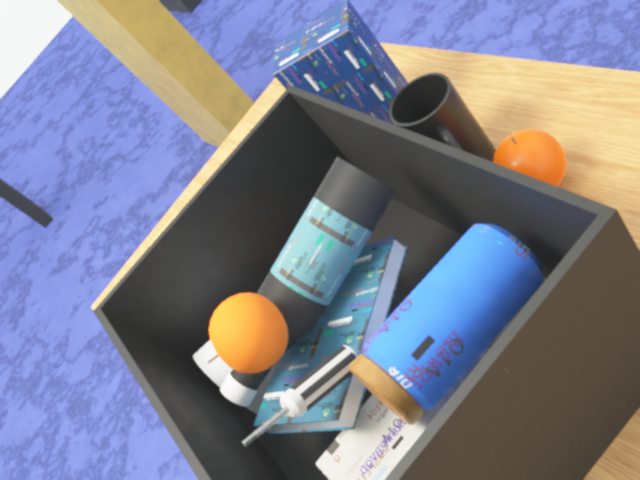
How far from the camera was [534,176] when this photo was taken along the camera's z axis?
2.130ft

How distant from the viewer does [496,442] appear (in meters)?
0.45

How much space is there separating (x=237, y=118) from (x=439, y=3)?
0.73 metres

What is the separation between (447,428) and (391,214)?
403 mm

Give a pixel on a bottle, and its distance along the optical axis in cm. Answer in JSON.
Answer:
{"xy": [317, 259], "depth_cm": 60.8}

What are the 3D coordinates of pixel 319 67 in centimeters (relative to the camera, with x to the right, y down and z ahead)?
(-0.1, -18.5, 77.9)

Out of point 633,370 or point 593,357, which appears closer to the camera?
point 593,357

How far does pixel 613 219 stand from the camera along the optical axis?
427mm

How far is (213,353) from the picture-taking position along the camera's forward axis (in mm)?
696

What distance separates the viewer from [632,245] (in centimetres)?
44.7

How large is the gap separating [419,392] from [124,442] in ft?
5.39

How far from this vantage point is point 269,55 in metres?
2.78

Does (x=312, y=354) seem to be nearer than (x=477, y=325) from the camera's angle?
No

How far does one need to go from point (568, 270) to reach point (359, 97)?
1.433 feet

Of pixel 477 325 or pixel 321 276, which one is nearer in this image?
pixel 477 325

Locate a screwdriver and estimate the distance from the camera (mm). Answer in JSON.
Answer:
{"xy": [311, 388], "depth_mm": 529}

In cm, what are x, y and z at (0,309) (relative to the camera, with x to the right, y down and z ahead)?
(-127.9, 27.8, 290.1)

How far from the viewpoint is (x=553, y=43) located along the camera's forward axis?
1864mm

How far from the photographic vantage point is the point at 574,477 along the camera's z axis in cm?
51.2
